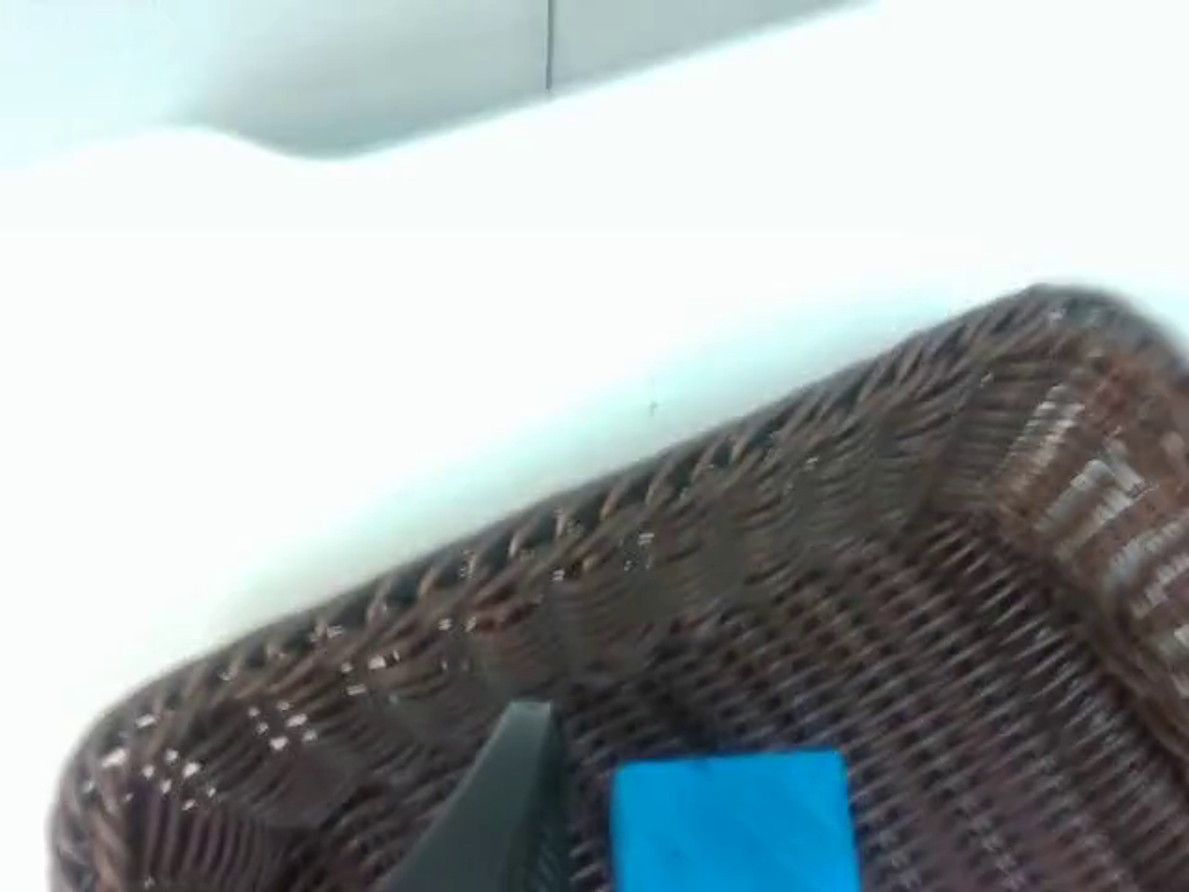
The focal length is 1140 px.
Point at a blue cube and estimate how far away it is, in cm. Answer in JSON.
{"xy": [736, 822], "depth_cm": 24.6}
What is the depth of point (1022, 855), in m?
0.300
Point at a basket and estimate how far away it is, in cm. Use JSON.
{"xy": [914, 567], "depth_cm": 32.6}
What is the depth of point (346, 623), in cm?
25.5
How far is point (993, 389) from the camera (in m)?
0.299
